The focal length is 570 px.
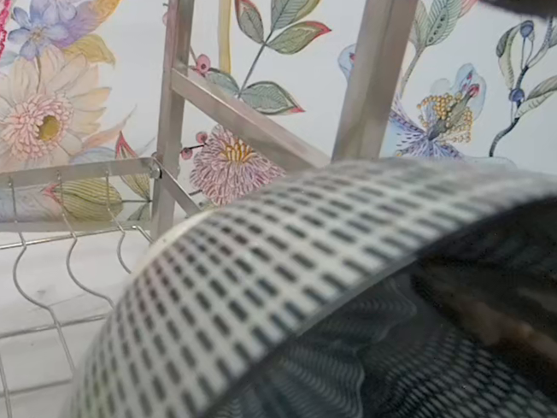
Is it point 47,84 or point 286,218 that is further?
point 47,84

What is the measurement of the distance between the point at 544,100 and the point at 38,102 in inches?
18.04

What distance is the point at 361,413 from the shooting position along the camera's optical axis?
15.2 cm

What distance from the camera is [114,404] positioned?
0.224 ft

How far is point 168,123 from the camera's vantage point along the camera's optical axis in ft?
1.23

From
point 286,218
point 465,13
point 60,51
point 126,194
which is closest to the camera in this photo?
point 286,218

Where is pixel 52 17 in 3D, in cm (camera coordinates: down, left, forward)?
(-14.6, 17.7, 43.2)

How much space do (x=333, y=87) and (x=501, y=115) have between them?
0.534 feet

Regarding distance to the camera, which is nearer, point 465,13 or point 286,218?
point 286,218

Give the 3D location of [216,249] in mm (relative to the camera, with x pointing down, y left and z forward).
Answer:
(5, 8, 76)

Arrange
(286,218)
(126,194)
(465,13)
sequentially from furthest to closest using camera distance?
(465,13), (126,194), (286,218)

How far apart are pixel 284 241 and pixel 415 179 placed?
0.02 meters

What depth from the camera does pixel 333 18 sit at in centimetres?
53.1

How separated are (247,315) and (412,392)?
0.09m

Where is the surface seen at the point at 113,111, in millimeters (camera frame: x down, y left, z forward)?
(-79, 140, 485)

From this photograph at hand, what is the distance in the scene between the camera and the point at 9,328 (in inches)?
13.77

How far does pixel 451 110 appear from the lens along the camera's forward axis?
613 mm

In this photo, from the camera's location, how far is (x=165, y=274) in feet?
0.26

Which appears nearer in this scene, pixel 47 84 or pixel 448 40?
pixel 47 84

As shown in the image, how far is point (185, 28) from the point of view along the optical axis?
1.153 feet

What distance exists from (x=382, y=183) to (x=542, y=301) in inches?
1.18

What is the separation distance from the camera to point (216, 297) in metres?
0.07
